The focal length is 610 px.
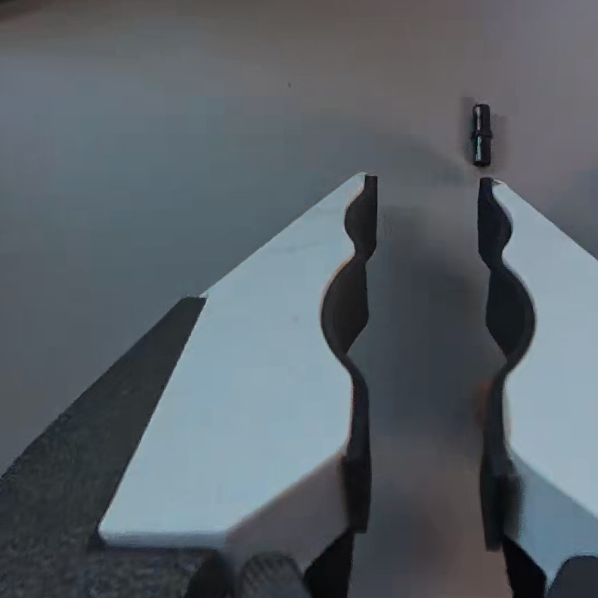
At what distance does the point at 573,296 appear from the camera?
89 mm

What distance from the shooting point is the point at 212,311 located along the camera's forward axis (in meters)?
0.098

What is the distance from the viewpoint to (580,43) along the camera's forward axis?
0.485 ft

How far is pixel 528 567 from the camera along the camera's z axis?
0.147 m
